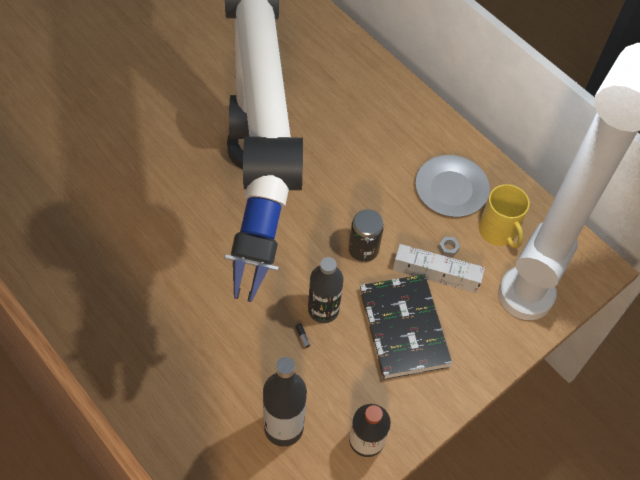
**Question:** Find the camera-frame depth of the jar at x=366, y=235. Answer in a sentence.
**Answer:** The depth of the jar at x=366, y=235 is 1.81 metres.

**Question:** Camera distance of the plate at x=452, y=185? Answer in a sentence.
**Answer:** The range from the camera to the plate at x=452, y=185 is 2.01 metres.

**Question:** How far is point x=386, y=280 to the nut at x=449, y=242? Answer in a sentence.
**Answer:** The real-world distance between point x=386, y=280 and the nut at x=449, y=242 is approximately 0.17 metres.

